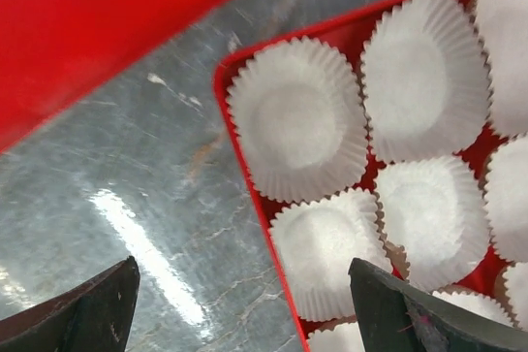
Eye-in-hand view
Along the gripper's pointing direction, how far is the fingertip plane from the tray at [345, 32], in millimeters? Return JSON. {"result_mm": 132}
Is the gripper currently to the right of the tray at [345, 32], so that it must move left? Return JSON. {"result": false}
